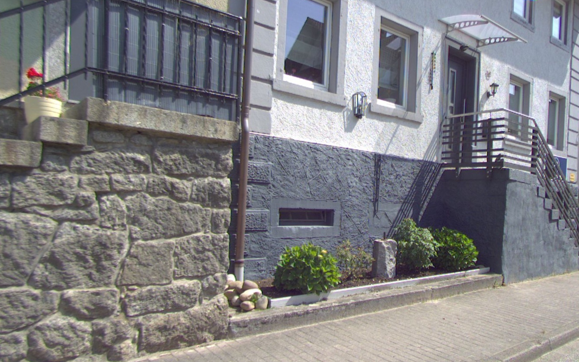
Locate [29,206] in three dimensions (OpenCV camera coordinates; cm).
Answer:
(-181, 17, 320)

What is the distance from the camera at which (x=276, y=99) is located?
19.4 ft

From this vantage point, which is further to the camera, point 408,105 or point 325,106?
point 408,105

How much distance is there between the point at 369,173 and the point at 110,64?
423 cm

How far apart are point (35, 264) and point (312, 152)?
12.2ft

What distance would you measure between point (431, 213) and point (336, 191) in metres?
2.31

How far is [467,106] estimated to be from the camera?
8.62 m

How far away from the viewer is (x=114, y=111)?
349 cm

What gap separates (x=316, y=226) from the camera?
616cm

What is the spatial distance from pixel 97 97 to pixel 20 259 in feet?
3.98

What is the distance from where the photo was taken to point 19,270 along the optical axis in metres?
3.16

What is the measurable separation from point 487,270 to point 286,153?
3.80m

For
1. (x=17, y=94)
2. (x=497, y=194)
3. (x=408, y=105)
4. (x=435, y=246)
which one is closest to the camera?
(x=17, y=94)

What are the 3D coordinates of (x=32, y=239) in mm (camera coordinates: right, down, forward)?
(-1792, 397, 3207)

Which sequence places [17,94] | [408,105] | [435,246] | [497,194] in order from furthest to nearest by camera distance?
1. [408,105]
2. [497,194]
3. [435,246]
4. [17,94]

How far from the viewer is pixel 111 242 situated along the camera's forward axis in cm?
348

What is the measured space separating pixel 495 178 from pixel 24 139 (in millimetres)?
6537

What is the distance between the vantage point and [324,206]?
628 cm

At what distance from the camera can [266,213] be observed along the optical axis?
571 cm

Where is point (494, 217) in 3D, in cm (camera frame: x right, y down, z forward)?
(344, 58, 700)

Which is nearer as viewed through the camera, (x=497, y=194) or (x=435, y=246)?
(x=435, y=246)

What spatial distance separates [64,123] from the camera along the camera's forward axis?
3.27m
